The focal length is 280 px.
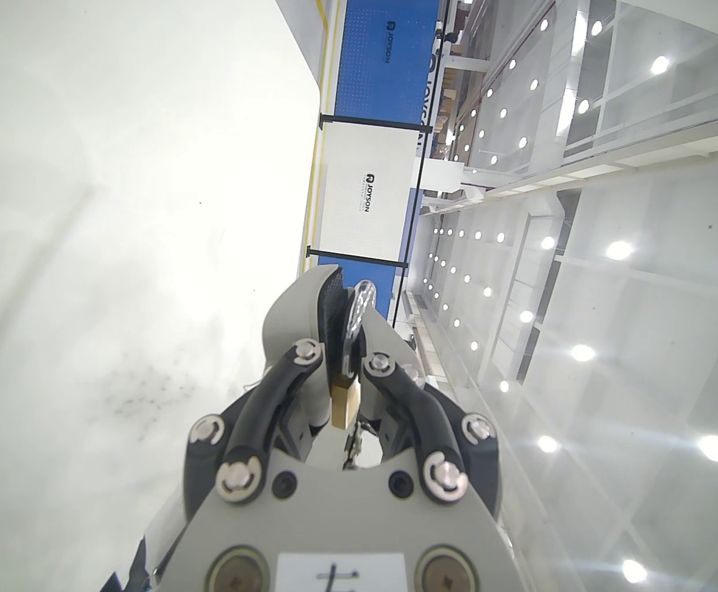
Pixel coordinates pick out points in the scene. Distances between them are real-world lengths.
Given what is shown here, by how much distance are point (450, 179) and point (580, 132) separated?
2350mm

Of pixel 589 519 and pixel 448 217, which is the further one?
pixel 448 217

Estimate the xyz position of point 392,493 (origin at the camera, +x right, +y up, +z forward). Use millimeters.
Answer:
(7, -43, 60)

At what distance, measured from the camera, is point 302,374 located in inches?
3.37

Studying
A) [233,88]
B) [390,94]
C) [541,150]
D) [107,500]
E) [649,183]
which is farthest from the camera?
[541,150]

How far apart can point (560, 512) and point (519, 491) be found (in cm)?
77.2

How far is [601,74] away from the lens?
12.285 feet

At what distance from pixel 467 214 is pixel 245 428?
8210 mm

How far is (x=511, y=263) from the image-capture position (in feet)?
18.997

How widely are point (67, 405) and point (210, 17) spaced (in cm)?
32.3

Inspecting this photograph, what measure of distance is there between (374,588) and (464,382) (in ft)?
23.987

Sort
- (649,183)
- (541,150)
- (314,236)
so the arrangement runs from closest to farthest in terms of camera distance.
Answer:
(314,236) → (649,183) → (541,150)

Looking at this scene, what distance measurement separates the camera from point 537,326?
5.075m

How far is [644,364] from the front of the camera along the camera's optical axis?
10.611 feet

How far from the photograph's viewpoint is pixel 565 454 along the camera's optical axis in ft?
13.214

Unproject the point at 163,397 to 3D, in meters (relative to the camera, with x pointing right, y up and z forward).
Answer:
(-0.195, -0.102, 0.265)

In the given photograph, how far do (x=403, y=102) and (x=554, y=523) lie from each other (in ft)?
19.385

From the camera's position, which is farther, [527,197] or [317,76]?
[527,197]

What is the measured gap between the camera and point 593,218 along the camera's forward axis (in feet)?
13.758

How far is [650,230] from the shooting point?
3370 mm

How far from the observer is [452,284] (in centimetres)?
780.3

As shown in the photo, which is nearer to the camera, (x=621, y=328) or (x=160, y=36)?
(x=160, y=36)

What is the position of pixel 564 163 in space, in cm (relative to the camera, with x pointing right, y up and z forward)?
(338.5, 219.0, 446.4)
